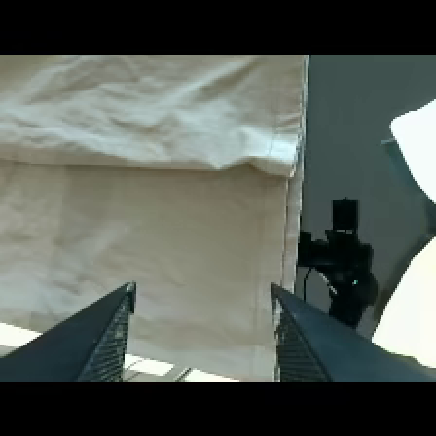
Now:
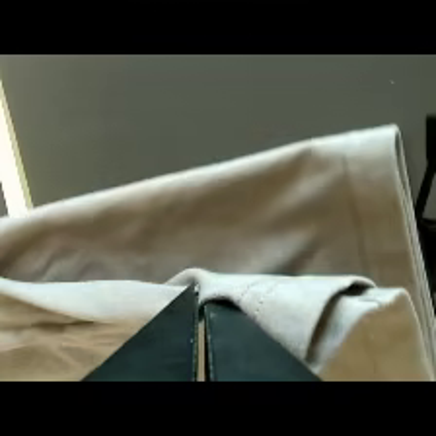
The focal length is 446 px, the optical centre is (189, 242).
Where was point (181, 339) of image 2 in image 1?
on the gripper
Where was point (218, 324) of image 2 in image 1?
on the gripper
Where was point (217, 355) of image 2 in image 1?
on the gripper
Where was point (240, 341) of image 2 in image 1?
on the gripper
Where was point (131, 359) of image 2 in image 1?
on the gripper
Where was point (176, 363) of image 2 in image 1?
on the gripper
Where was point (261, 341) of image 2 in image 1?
on the gripper
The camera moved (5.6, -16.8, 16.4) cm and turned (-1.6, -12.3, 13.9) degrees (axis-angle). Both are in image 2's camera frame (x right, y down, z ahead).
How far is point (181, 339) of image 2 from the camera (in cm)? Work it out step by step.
Match in image 1: it moves with the camera, so can't triangulate
Depth ~ 11.9 cm
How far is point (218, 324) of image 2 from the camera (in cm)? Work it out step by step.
Match in image 1: it moves with the camera, so can't triangulate
Depth ~ 13.1 cm
